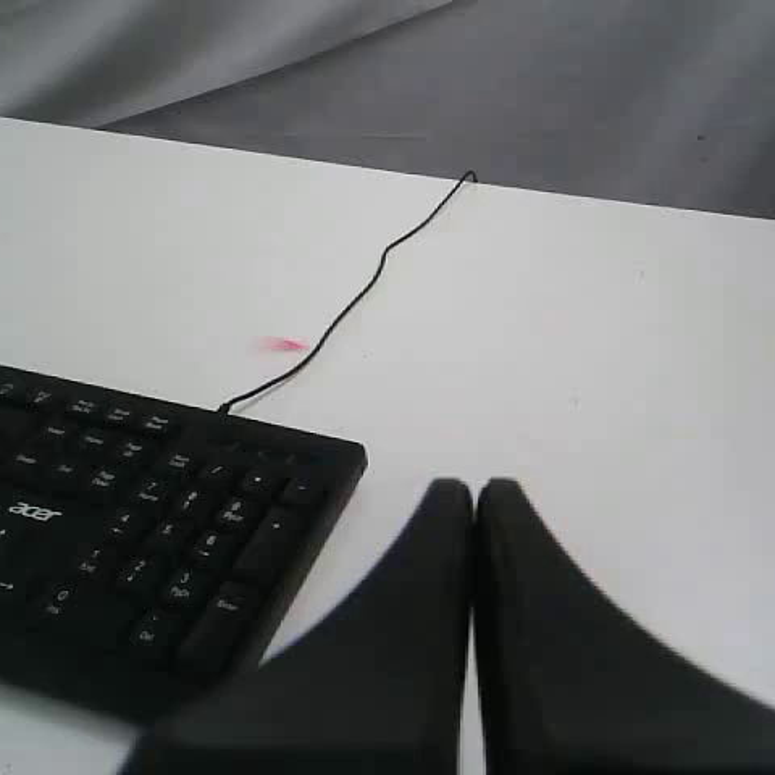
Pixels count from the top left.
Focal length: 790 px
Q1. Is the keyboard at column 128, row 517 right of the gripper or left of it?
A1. Left.

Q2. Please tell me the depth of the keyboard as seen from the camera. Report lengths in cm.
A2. 32.3 centimeters.

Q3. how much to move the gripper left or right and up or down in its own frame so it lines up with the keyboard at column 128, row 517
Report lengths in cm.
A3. Left 13.5 centimeters; down 10.0 centimeters.

